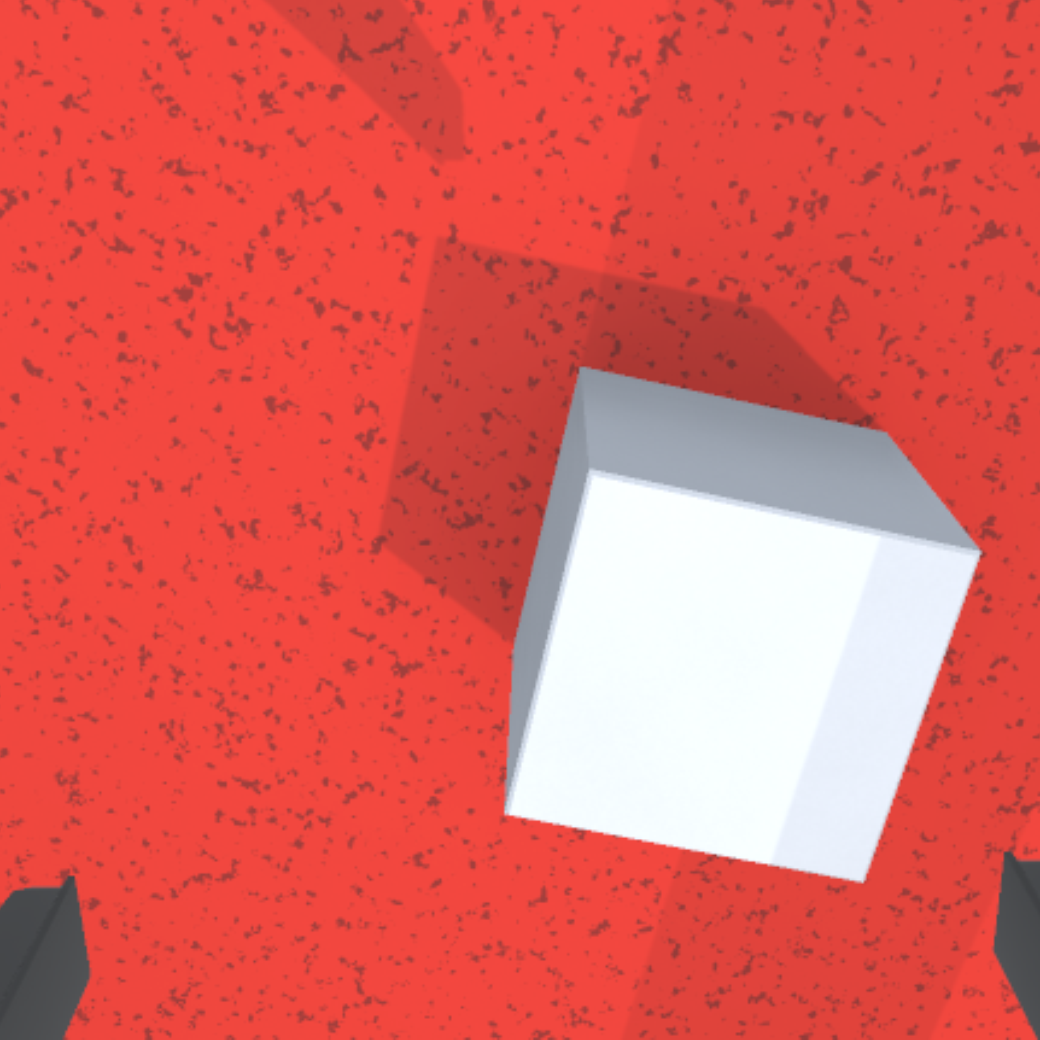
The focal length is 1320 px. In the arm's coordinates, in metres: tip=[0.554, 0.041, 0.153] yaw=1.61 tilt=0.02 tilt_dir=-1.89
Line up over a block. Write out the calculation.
Block: at (729, 628)
Going straight down, the gripper lands at: (545, 444)
Offset right in the picture ≈ 0.025 m
Offset up in the picture ≈ -0.009 m
Picture right, in the arm's axes = (cos(yaw), sin(yaw)) = (cos(1.61), sin(1.61)) = (-0.039, 0.999)
Picture up, in the arm's axes = (-sin(yaw), cos(yaw)) = (-0.999, -0.039)
Move = offset right · picture right + offset up · picture up = 0.025 · (-0.039, 0.999) + (-0.009) · (-0.999, -0.039) = (0.008, 0.025) m
Target = tip + move = (0.554, 0.041) + (0.008, 0.025) = (0.562, 0.066) m
Distance to move = √(0.008² + 0.025²) = 0.026 m
Lined up to begin with (within 0.02 m)? 0.026 ≥ 0.02, so no
